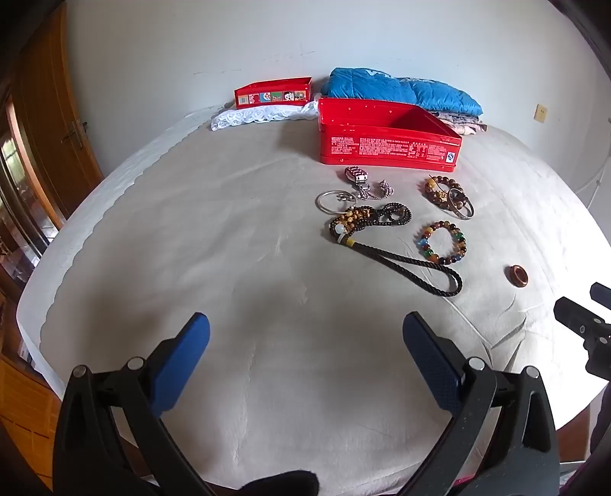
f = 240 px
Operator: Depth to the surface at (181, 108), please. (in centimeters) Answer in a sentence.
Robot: The estimated depth of the surface at (181, 108) from the camera is 81.0 centimeters.
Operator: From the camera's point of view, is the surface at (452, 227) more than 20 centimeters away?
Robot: Yes.
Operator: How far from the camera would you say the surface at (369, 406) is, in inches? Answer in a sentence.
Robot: The surface at (369, 406) is at a depth of 5.3 inches.
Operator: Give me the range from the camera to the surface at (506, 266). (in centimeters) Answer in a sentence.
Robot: In camera coordinates, the surface at (506, 266) has a depth of 20.5 centimeters.
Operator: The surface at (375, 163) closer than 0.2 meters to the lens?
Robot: No.
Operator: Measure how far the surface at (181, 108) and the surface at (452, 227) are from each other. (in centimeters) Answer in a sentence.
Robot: Going straight from the surface at (181, 108) to the surface at (452, 227) covers 112.2 centimeters.
